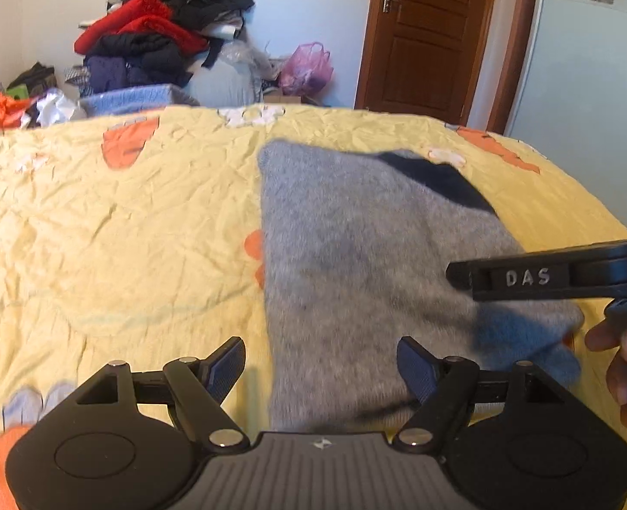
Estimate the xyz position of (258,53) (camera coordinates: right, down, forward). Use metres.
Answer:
(-0.298, -1.072, 1.459)

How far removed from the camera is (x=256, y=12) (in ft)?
5.18

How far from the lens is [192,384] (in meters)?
0.08

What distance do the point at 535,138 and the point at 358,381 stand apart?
1225 millimetres

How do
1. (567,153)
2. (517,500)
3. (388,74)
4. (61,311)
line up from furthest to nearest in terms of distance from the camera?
(388,74)
(567,153)
(61,311)
(517,500)

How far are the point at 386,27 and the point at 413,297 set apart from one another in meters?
2.17

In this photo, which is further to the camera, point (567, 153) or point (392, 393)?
point (567, 153)

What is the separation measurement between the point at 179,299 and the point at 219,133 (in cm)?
24.6

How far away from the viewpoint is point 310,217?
0.21 metres

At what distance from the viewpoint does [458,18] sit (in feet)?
5.32

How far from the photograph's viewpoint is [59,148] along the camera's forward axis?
33.3 cm

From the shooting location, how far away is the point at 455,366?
9.0 centimetres

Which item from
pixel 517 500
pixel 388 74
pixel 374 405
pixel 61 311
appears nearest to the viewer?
pixel 517 500

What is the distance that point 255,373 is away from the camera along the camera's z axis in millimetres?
166

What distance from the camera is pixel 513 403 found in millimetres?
63

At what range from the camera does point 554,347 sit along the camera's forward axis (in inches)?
6.14

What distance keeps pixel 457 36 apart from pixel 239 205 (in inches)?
91.46

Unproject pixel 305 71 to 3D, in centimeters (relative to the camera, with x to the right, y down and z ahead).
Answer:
(-5.3, -102.8, 160.2)

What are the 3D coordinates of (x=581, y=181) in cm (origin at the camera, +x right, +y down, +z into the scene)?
(83.4, -24.0, 72.9)

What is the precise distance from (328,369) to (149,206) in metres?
0.21

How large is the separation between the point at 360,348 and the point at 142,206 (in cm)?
22.4

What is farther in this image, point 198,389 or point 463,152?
point 463,152

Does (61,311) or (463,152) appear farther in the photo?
(463,152)
